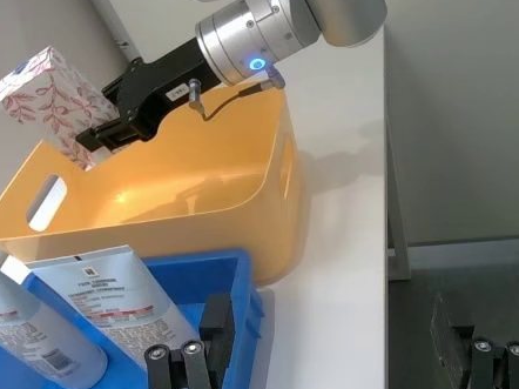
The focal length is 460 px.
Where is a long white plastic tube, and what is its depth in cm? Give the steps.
Pixel: (12, 326)
Edges: (3, 347), (38, 298)
Size in the image = sqrt((38 - 3)**2 + (347 - 298)**2) = 60 px
Actual size ~ 5.5 cm
Distance from the camera = focal length * actual size / size in the image = 460 * 5.5 / 60 = 42.2 cm
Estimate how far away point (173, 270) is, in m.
0.49
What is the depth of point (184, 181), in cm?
67.9
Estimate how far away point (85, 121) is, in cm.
41.6
